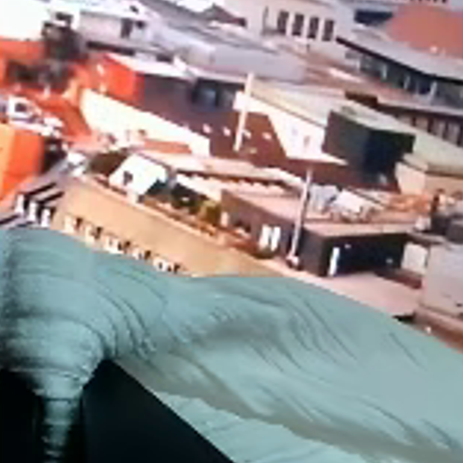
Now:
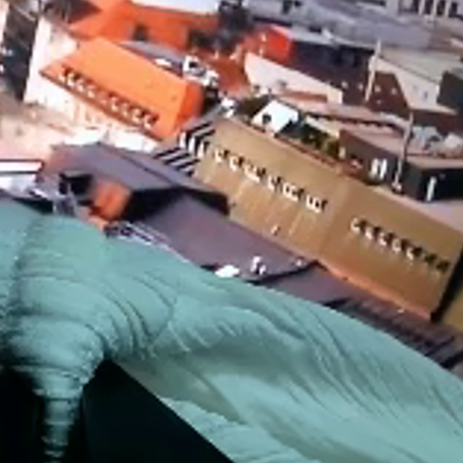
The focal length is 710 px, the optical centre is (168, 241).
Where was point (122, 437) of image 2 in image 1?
on the gripper
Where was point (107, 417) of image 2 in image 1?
on the gripper
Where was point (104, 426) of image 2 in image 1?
on the gripper
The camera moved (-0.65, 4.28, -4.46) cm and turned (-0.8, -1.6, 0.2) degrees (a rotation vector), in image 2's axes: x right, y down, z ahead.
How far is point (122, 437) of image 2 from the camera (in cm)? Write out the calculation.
Match in image 1: it moves with the camera, so can't triangulate
Estimated depth ≈ 11.1 cm
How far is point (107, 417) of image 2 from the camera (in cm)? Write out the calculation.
Match in image 1: it moves with the camera, so can't triangulate
Estimated depth ≈ 11.9 cm
